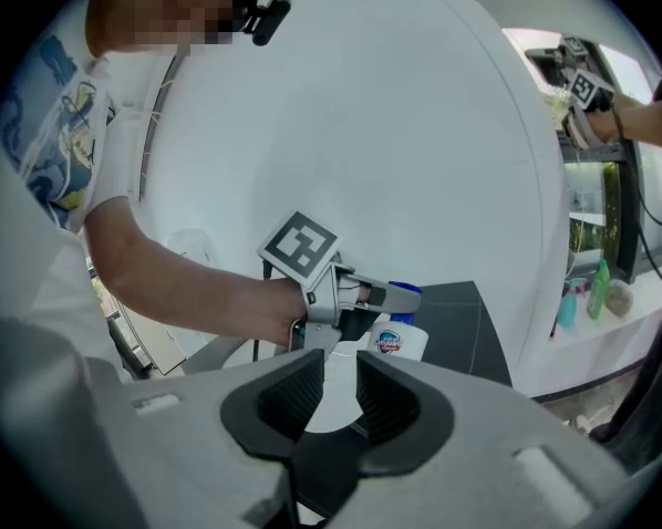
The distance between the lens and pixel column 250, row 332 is 163 mm.
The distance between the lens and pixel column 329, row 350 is 164 mm.
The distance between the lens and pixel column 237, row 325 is 159 mm.
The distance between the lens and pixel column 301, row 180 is 477 mm.
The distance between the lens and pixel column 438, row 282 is 393 mm.
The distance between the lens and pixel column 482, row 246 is 312 mm.
